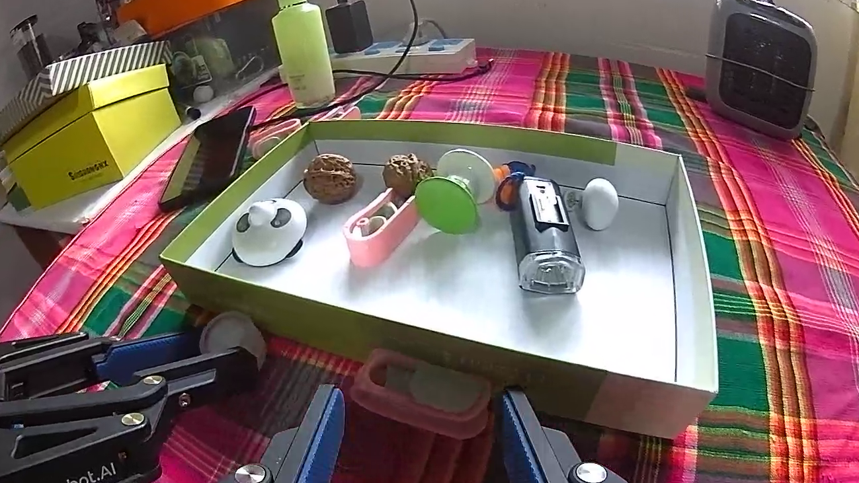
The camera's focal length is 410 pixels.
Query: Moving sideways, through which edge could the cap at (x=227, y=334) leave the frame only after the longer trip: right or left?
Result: right
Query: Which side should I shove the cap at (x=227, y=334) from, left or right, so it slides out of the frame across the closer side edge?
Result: right
